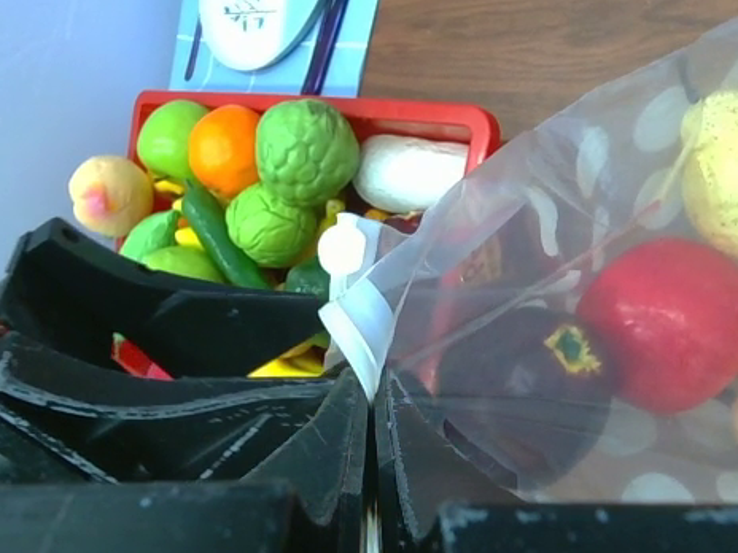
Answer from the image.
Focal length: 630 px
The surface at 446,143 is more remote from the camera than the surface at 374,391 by 302 mm.
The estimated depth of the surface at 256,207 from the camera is 474 mm.
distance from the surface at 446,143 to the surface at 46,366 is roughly 311 mm
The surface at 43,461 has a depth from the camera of 192 mm.
